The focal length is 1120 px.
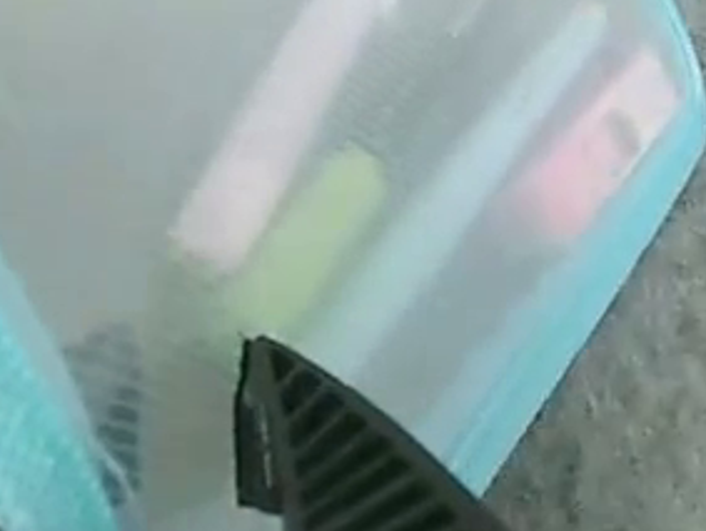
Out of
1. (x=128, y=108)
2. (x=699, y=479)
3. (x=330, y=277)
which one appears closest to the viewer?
(x=128, y=108)

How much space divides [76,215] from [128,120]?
20 millimetres

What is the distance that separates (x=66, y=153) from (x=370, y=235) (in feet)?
0.21

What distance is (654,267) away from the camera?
10.05 inches

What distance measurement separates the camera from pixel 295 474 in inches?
4.48

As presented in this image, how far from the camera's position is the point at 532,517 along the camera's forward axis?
23.3cm

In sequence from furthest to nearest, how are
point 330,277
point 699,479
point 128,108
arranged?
point 699,479 > point 330,277 > point 128,108

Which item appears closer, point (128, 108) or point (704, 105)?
point (128, 108)

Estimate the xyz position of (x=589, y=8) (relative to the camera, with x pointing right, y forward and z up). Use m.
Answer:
(0.054, 0.262, 0.059)

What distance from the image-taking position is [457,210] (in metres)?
0.23

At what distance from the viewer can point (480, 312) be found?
0.23m

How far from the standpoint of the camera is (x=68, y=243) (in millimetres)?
172

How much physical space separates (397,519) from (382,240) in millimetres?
113

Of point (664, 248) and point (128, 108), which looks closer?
point (128, 108)

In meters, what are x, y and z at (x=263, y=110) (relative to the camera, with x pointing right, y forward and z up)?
(-0.016, 0.203, 0.028)

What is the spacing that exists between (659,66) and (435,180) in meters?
0.07

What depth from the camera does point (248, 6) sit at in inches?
8.04

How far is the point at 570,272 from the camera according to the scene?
24.4cm

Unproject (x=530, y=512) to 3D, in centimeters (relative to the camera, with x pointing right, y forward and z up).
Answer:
(3.5, 23.3, -4.9)

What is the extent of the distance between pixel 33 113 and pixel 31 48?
0.035 feet

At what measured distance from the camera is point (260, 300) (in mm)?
194

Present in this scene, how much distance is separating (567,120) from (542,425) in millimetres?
66

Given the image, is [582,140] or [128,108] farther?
[582,140]
